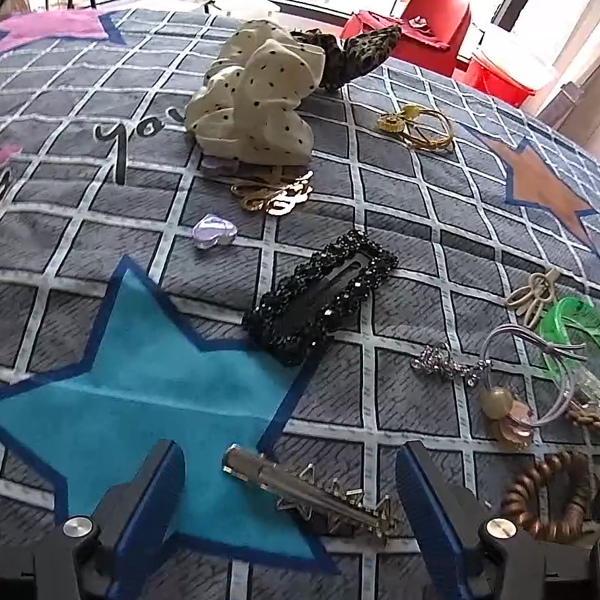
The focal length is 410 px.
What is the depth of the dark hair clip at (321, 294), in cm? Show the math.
Actual size ≈ 2.8 cm
Opposite edges: (295, 268), (345, 318)
Size in pixels = √((345 - 295)² + (318 - 268)²) = 71 px
Depth = focal length · actual size / size in pixels = 410 · 2.8 / 71 = 16.2 cm
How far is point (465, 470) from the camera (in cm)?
14.3
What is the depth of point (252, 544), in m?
0.12
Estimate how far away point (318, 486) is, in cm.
12.7
